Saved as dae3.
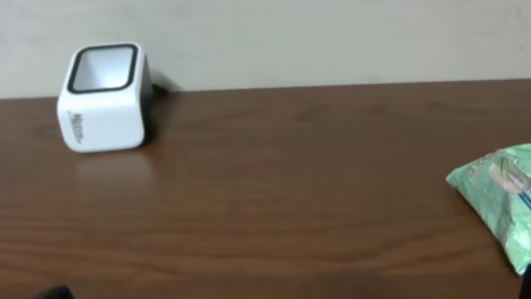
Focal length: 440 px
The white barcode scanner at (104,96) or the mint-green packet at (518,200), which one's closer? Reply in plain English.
Looking at the mint-green packet at (518,200) and the white barcode scanner at (104,96), what sits nearer the lens is the mint-green packet.
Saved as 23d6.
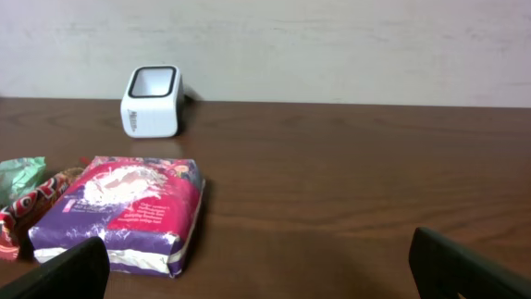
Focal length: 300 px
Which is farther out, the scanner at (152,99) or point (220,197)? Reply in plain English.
Ranking the scanner at (152,99) and point (220,197) by depth, the farther comes out as the scanner at (152,99).
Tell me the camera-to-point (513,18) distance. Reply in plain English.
The z-distance from the camera to point (513,18) is 51 centimeters.
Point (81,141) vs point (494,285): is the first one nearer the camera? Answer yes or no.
no
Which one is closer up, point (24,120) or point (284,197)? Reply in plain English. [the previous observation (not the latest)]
Measured from the camera, the closer of point (24,120) and point (284,197) is point (284,197).
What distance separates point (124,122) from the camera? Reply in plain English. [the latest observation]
From where the picture was taken, point (124,122) is about 47 centimeters away.
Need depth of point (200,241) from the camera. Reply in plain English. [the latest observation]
Seen from the camera, point (200,241) lies at a depth of 31 centimeters.
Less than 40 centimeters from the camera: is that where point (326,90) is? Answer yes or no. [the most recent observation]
no
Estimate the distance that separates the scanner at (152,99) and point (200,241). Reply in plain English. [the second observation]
The straight-line distance between the scanner at (152,99) and point (200,241) is 26 centimeters.
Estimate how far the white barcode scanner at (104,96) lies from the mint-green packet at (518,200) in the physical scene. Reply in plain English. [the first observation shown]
A straight line from the mint-green packet at (518,200) to the white barcode scanner at (104,96) would be 40 centimeters long.
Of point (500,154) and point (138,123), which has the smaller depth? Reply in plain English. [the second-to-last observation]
Comparing point (500,154) and point (138,123), the smaller distance from the camera belongs to point (500,154).
